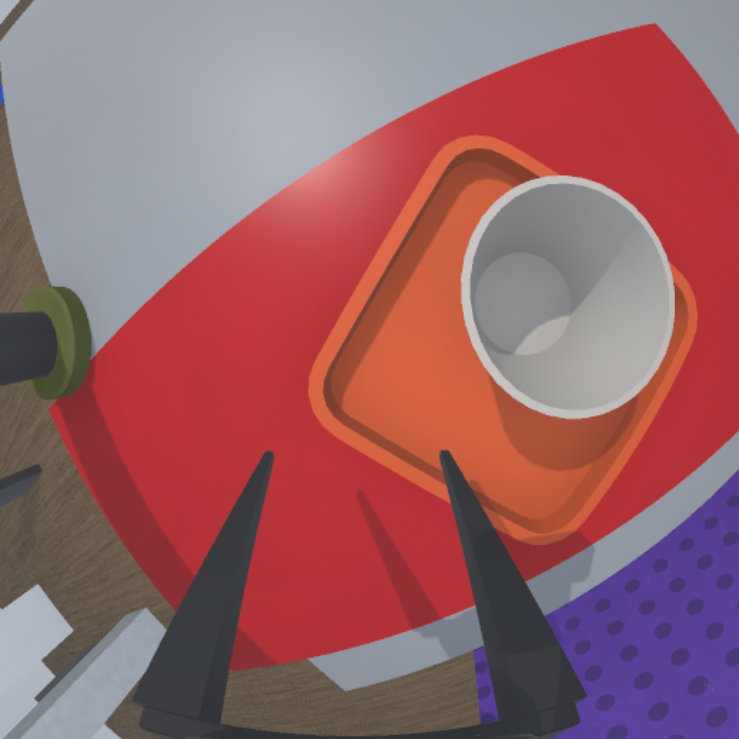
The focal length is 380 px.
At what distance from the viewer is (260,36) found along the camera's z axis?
185mm

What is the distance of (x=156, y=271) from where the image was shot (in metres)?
0.214

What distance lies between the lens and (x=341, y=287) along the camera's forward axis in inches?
7.91

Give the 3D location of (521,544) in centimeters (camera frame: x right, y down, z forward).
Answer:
(9.6, 10.9, 20.7)

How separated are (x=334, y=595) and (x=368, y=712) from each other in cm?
186.5

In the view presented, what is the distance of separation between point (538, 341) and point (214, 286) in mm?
186

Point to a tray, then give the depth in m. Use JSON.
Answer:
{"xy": [440, 381], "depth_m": 0.198}

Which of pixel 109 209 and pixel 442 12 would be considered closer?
pixel 442 12

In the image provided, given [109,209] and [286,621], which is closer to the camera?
[109,209]

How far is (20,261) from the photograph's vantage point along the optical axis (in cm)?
124.0

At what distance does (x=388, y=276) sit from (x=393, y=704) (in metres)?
1.951

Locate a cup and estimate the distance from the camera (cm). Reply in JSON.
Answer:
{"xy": [568, 297], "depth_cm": 18.0}

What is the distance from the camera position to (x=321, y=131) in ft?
0.627

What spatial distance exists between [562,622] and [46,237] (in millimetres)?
847

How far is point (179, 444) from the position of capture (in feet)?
0.744

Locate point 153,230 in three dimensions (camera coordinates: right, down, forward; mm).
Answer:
(-143, -93, 211)

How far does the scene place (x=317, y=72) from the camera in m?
0.185

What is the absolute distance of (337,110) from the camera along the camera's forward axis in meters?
0.188
